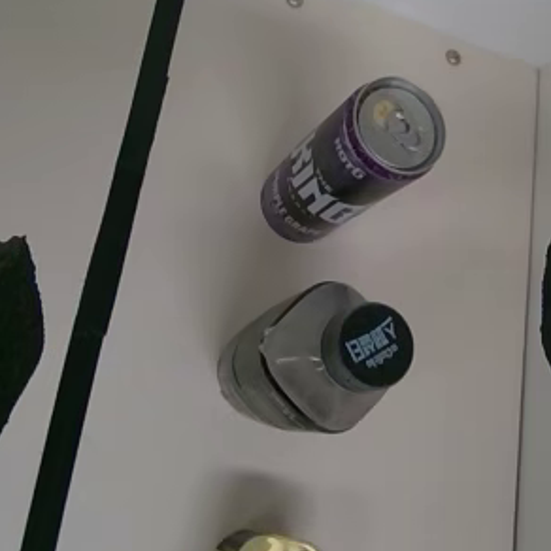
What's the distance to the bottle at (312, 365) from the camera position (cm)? About 35.0cm
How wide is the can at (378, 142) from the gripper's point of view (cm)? About 5.2cm
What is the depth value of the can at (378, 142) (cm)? About 38.1cm
